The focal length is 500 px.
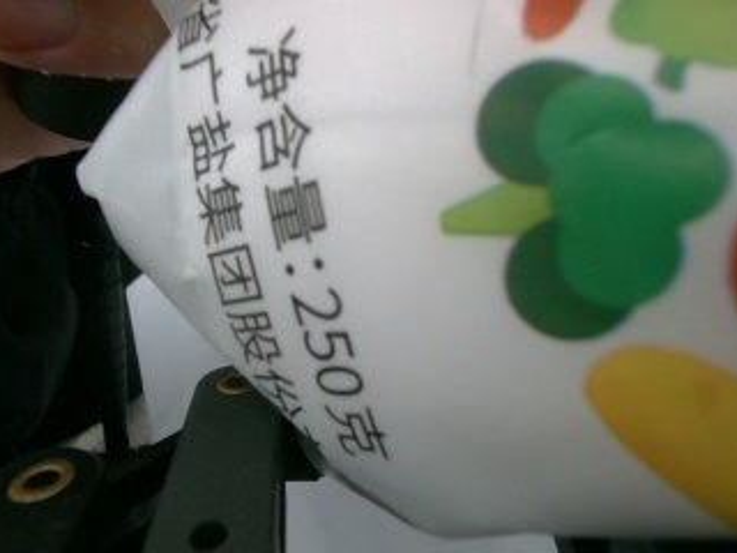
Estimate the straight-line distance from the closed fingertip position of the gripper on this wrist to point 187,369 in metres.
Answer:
0.21

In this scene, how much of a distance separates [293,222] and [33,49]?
0.199 ft

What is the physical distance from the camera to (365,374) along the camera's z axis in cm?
6.2

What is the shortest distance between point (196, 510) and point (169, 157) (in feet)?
0.15

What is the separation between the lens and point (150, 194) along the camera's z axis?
70 mm

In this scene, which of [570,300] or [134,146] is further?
[134,146]

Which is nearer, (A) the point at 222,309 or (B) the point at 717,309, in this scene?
(B) the point at 717,309

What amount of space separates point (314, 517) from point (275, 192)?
15.7 cm

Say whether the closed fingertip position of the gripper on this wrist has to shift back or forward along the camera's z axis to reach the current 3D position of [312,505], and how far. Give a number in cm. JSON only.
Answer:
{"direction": "forward", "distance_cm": 7.3}

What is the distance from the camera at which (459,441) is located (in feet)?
0.20

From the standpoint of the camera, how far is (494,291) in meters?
0.05

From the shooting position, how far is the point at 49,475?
7.2 cm

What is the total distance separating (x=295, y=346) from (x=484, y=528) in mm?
35

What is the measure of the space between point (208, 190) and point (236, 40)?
1.9cm

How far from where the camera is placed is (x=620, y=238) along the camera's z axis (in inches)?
1.85

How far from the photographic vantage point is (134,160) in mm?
71

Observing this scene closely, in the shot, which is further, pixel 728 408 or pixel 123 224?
pixel 123 224

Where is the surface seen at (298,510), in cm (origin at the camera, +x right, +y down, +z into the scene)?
(-2.7, 8.8, 18.7)

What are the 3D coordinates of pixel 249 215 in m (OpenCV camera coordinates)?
(-0.015, -0.008, 0.063)

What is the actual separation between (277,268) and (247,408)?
33 millimetres

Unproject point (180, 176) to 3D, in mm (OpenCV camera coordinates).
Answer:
(-26, -14, 68)

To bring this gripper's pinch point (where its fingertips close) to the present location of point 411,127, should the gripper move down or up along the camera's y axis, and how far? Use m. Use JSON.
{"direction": "up", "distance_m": 0.022}

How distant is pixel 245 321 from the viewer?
6.8 centimetres

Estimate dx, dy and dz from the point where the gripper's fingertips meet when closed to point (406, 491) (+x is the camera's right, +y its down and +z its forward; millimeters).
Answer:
(0, 23, -45)

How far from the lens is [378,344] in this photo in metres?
0.06
